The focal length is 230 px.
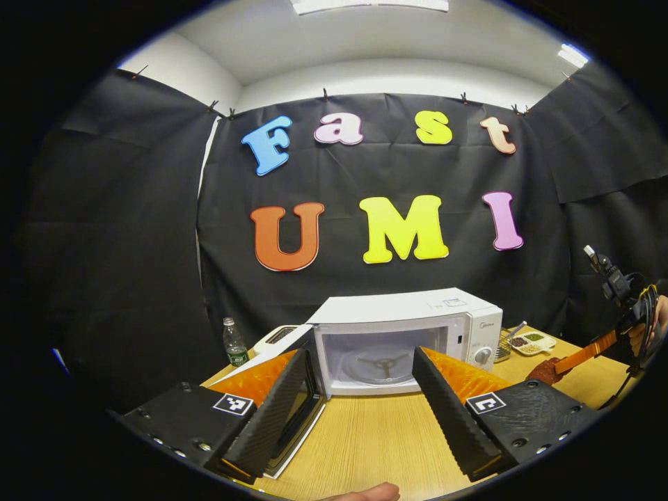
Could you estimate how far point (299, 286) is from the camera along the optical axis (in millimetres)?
827

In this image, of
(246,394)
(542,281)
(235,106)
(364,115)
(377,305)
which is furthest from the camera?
(235,106)

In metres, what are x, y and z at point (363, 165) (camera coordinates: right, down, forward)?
(0.114, -0.403, 0.857)

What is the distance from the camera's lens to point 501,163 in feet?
2.454

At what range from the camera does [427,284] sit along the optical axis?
2.558ft

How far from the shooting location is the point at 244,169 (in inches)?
35.24

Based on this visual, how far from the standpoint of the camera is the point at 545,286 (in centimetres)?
64.4

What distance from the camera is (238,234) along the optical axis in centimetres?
85.9

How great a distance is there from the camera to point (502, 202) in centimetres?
72.3

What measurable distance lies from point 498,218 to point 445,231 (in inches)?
9.87

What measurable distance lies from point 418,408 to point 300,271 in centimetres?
65.2

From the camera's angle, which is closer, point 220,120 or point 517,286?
point 517,286

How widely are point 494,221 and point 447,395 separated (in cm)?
91.2

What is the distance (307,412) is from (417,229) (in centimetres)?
76.9

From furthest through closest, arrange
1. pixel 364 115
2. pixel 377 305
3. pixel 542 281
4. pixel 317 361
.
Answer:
pixel 364 115 → pixel 542 281 → pixel 377 305 → pixel 317 361

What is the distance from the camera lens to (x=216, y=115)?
2.815ft

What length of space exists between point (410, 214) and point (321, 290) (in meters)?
0.478

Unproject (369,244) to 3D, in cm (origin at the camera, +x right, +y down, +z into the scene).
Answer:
(13.5, -2.5, 83.0)

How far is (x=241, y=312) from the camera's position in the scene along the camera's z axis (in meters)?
0.833

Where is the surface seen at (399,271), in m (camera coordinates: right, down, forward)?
(0.244, 0.091, 0.807)

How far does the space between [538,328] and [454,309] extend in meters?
0.778

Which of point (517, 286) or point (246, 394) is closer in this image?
point (246, 394)

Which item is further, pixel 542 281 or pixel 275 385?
pixel 542 281
